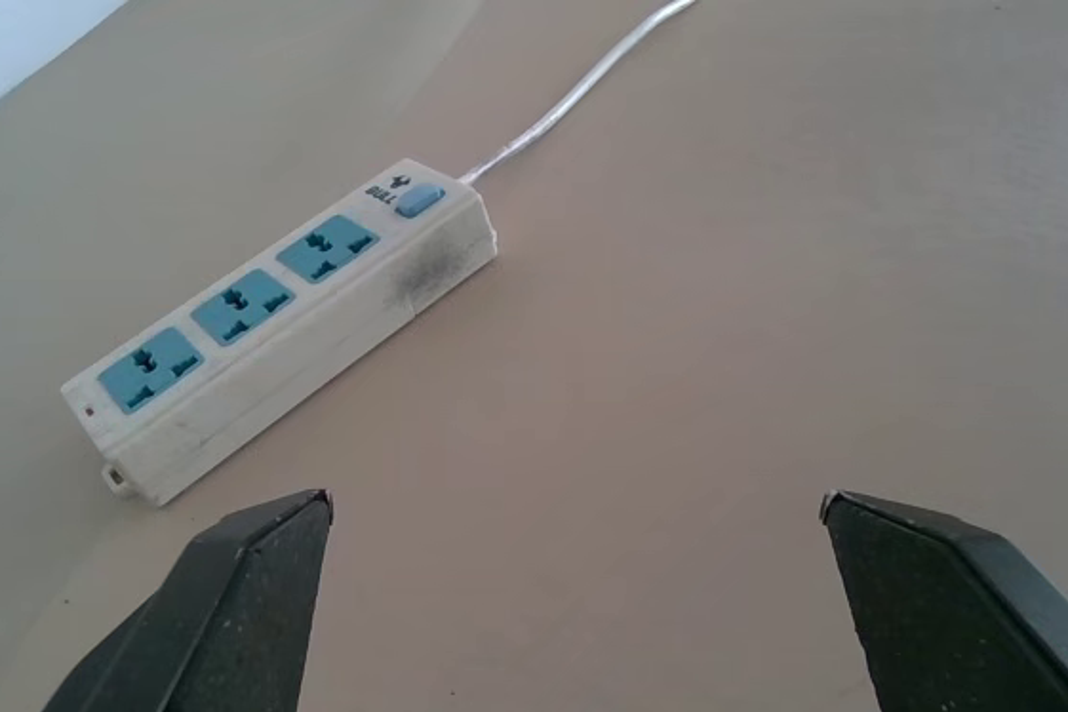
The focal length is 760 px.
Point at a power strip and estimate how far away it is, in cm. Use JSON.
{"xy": [288, 326], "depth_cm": 28.4}
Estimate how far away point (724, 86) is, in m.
0.384
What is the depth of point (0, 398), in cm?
35.3
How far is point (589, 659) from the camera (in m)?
0.215
